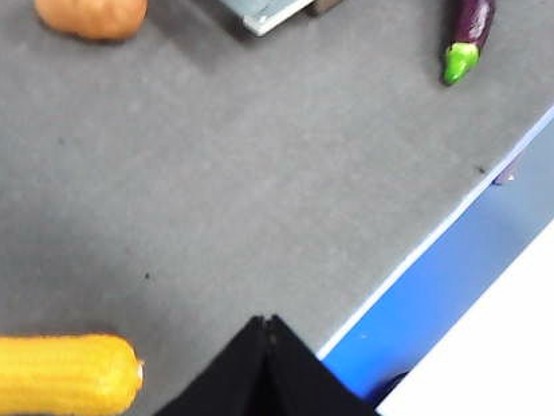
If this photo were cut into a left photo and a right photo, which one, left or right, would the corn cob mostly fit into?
Left

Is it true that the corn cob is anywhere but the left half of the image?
No

